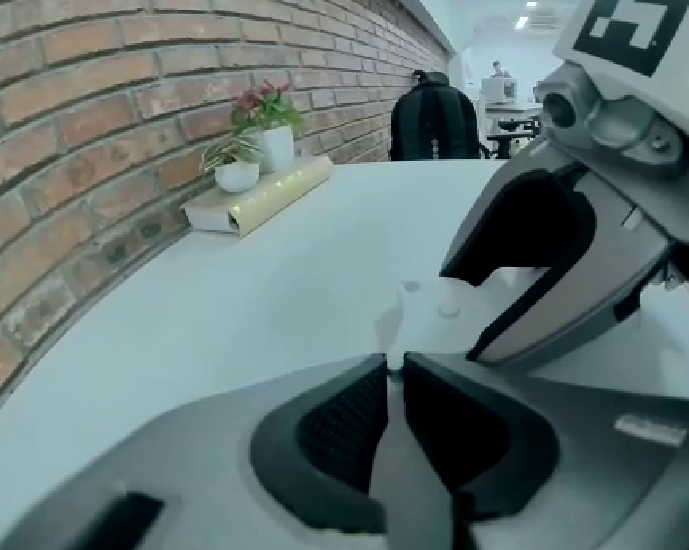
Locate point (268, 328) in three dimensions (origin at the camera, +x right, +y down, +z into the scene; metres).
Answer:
(-0.057, 0.040, 0.180)

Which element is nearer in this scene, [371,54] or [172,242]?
[172,242]

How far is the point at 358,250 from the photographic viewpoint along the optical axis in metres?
0.230

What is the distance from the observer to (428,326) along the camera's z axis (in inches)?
4.86

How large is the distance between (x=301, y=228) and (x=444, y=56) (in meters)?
3.190

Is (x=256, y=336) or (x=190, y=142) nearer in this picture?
(x=256, y=336)

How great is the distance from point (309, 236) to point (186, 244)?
20.7cm

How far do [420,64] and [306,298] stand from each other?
75.20 inches

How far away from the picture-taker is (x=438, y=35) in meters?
1.355

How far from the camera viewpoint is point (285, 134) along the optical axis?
355 millimetres

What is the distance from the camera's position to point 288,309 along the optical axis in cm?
19.0

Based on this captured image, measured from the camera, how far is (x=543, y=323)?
73 mm

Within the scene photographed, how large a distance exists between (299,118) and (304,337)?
37.1 centimetres

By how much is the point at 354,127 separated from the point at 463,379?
2.771 ft

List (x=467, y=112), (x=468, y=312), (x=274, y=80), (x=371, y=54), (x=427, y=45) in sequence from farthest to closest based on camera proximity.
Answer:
(x=427, y=45), (x=371, y=54), (x=467, y=112), (x=274, y=80), (x=468, y=312)

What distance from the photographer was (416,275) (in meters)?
0.185

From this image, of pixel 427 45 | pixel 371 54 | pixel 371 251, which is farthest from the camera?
pixel 427 45

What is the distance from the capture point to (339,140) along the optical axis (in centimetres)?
67.9

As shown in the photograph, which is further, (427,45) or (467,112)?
(427,45)

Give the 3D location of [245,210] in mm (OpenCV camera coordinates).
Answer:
(-128, -79, 296)

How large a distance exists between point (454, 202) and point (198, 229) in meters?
0.383

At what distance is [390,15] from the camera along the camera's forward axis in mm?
769

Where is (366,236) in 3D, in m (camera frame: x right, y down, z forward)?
(0.023, -0.040, 0.246)
